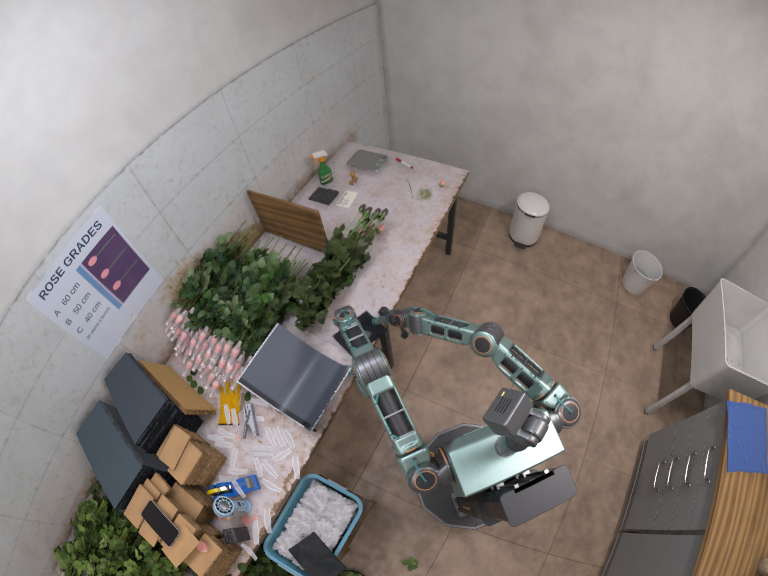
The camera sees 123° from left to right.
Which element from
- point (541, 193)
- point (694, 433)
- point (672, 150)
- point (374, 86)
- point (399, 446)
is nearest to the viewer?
point (399, 446)

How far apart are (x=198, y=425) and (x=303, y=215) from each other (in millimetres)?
1019

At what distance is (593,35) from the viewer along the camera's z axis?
1398 mm

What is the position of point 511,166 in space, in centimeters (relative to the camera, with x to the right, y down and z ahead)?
(95.3, -90.8, 245.4)

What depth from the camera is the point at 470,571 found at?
4.876 ft

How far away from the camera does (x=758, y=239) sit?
5.107ft

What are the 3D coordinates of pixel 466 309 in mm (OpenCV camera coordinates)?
(559, 146, 2380)

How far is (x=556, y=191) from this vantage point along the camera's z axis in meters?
2.414

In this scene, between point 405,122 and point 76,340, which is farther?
point 405,122

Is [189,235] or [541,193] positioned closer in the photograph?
[189,235]

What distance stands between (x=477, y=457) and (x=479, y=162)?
2.258 m

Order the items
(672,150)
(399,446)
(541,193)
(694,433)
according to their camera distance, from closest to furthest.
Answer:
(399,446) < (694,433) < (672,150) < (541,193)

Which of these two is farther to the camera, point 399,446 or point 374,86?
point 374,86

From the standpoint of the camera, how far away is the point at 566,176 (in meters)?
2.265

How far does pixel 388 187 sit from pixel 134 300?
1.419 meters

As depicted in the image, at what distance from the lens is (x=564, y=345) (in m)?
2.167

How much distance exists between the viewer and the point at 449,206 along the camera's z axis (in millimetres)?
1841

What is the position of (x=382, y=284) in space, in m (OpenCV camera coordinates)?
(-0.007, -0.016, 1.607)

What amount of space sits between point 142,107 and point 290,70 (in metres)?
0.817

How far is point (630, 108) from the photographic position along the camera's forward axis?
1.612m

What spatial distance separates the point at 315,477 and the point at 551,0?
260.9cm

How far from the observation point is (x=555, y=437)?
0.902 m

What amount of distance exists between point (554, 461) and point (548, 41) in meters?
2.458
